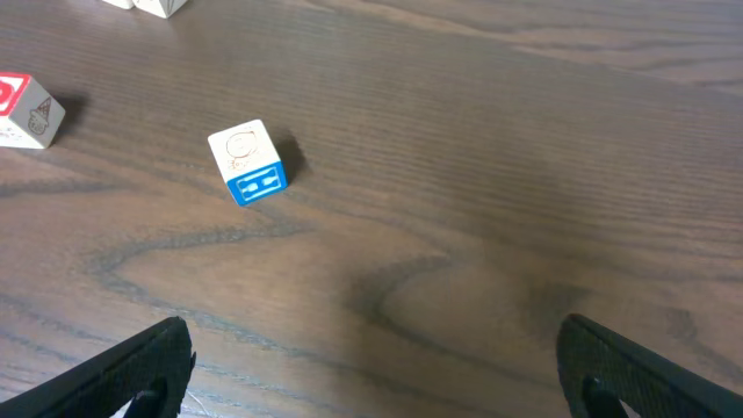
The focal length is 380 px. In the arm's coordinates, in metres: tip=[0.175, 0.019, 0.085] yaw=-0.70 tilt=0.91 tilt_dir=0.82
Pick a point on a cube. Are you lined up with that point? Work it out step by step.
Cube: pixel (31, 114)
Where the gripper would land if lowered straight down: (355, 372)
Offset right in the image ≈ -0.186 m
Offset up in the image ≈ 0.129 m
Image right, in the arm's axes = (cos(yaw), sin(yaw)) = (cos(-0.70), sin(-0.70)) = (0.765, -0.644)
Image up, in the arm's axes = (-sin(yaw), cos(yaw)) = (0.644, 0.765)
Move = offset right × image right + offset up × image up = -0.186 × (0.765, -0.644) + 0.129 × (0.644, 0.765) = (-0.059, 0.218) m
Goal = tip + move = (0.175, 0.019) + (-0.059, 0.218) = (0.116, 0.237) m
Length of the move = √((-0.059)² + 0.218²) = 0.226 m
Lined up (within 0.02 m)? 0.226 ≥ 0.02, so no
